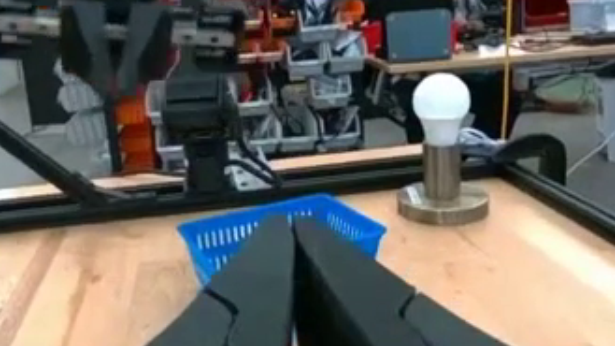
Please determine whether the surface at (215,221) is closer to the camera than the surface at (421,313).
No
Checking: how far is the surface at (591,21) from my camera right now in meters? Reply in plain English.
Measured from the camera, the surface at (591,21) is 2.69 metres away.
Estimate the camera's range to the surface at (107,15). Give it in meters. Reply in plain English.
The distance between the lens and the surface at (107,15) is 0.38 metres.
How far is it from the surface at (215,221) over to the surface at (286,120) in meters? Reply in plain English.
The distance of the surface at (215,221) from the surface at (286,120) is about 1.76 metres.
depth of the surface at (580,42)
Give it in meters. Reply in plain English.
The surface at (580,42) has a depth from the camera of 2.48 metres.
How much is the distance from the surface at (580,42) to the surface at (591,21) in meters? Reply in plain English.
The 3D distance between the surface at (580,42) and the surface at (591,21) comes to 0.29 metres.
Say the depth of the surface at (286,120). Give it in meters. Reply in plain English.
Relative to the camera, the surface at (286,120) sits at a depth of 2.30 metres.
